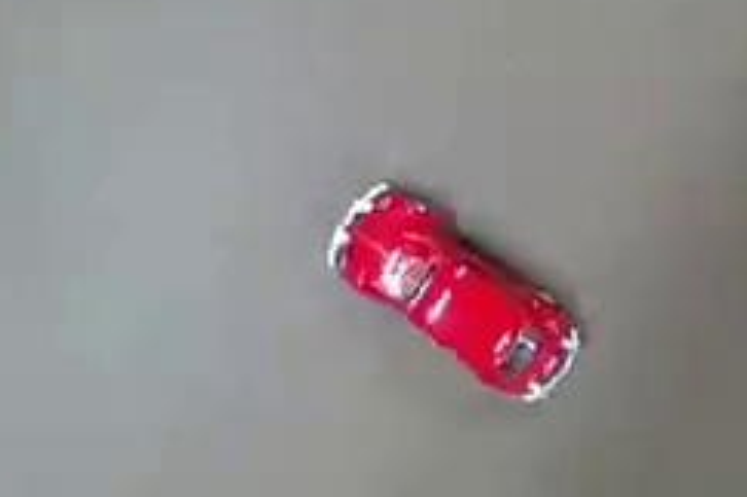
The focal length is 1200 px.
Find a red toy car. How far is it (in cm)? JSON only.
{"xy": [399, 251], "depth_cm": 51.2}
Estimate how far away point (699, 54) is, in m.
0.519
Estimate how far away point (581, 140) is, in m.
0.526
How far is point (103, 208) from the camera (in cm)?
53.3
